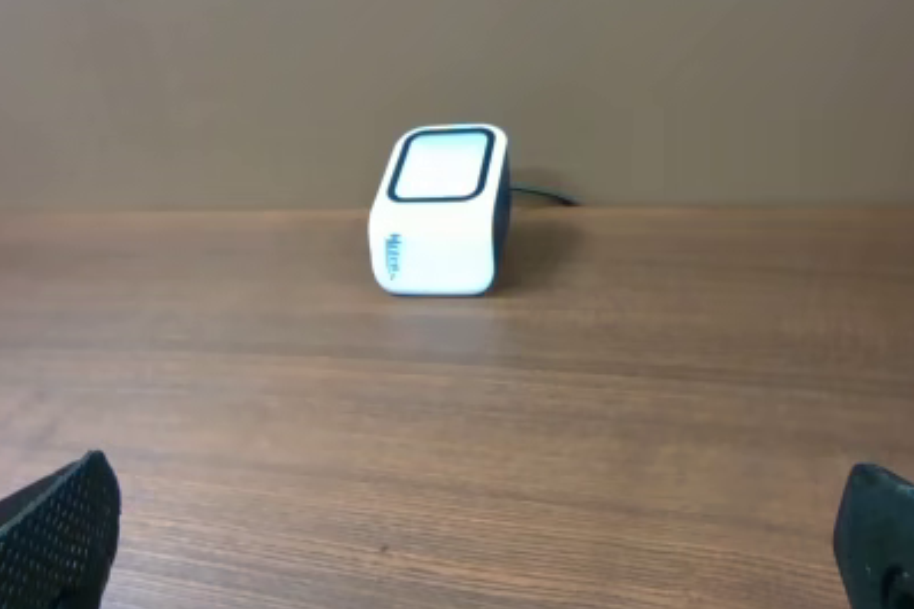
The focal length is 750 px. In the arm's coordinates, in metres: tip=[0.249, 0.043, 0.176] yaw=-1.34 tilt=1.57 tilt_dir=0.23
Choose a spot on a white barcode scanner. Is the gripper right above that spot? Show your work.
White barcode scanner: at (442, 205)
Spot straight below the gripper: below the image
Offset right in the image ~ -0.041 m
Offset up in the image ~ 0.403 m
Image right, in the arm's axes = (cos(yaw), sin(yaw)) = (cos(-1.34), sin(-1.34)) = (0.229, -0.973)
Image up, in the arm's axes = (-sin(yaw), cos(yaw)) = (0.973, 0.229)
Move = offset right * image right + offset up * image up = -0.041 * (0.229, -0.973) + 0.403 * (0.973, 0.229) = (0.383, 0.132) m
Target = tip + move = (0.249, 0.043) + (0.383, 0.132) = (0.632, 0.175) m
Length of the move = sqrt(0.383**2 + 0.132**2) = 0.405 m
Lined up (within 0.02 m)? 0.405 >= 0.02, so no
